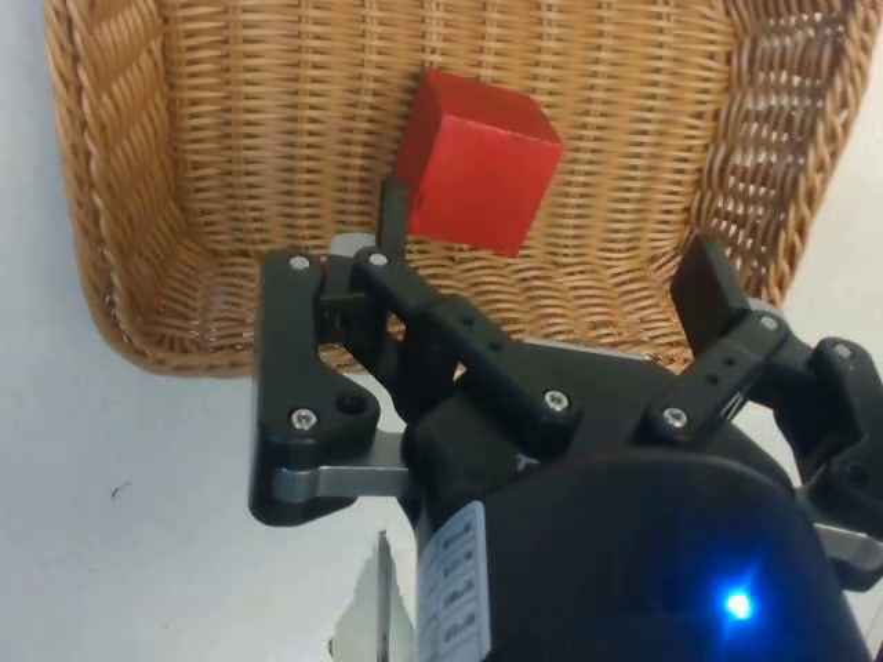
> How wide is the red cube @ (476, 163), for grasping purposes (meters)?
Around 0.065 m.
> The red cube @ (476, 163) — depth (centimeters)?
Around 31.6 cm.
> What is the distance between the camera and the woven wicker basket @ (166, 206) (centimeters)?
Around 35.2 cm.
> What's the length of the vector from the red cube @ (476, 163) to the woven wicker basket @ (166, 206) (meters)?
Around 0.133 m.
